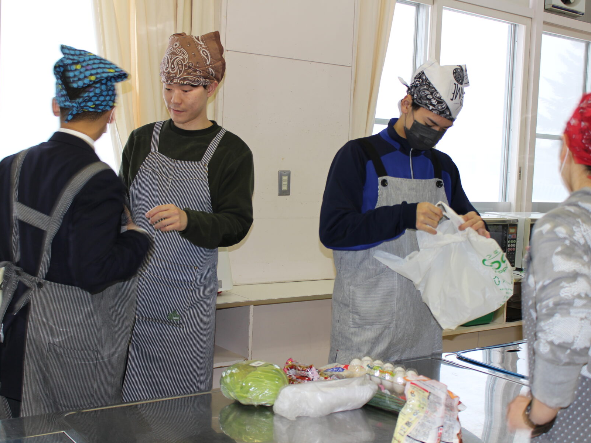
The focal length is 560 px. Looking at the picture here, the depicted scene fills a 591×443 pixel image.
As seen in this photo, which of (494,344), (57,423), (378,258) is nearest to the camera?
(57,423)

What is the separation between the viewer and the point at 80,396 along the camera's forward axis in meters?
1.34

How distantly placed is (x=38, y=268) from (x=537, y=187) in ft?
13.1

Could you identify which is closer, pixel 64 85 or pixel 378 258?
pixel 64 85

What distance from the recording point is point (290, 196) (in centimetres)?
305

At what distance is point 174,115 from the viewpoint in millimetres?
1782

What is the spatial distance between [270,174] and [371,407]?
195 centimetres

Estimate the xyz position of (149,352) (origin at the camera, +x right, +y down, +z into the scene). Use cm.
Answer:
(-44, 39, 170)

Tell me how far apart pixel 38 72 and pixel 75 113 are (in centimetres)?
153

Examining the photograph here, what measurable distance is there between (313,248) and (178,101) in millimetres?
1582

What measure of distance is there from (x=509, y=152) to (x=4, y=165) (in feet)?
12.5

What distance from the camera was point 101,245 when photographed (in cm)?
126

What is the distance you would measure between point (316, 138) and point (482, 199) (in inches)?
69.3

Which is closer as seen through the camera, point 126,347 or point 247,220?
point 126,347

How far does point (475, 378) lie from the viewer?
1.40 m

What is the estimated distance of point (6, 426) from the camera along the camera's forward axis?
1016 mm

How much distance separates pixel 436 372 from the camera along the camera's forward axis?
1.45 m

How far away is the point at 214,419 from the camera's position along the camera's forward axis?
3.60 ft

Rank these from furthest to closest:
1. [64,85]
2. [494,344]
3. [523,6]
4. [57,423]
[523,6], [494,344], [64,85], [57,423]

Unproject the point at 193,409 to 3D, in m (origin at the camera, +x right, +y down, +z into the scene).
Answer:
(-0.21, 0.38, 1.15)

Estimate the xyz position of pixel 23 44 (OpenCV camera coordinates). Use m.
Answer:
(-1.24, -0.81, 2.59)

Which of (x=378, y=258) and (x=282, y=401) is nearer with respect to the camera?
(x=282, y=401)

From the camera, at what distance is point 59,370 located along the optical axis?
1.31 m
